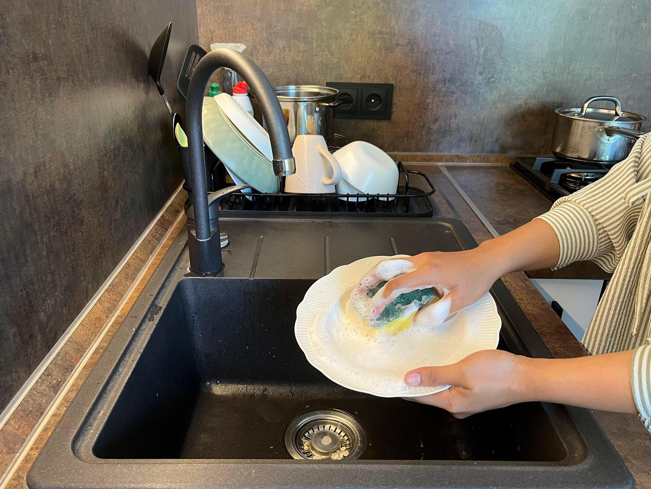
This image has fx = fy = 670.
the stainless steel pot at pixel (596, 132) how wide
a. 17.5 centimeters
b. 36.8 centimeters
a. 17.5 centimeters
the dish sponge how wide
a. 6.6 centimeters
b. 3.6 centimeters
a. 6.6 centimeters
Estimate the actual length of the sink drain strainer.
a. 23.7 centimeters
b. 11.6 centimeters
b. 11.6 centimeters
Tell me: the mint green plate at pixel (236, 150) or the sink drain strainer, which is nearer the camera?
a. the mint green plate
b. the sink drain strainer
b. the sink drain strainer
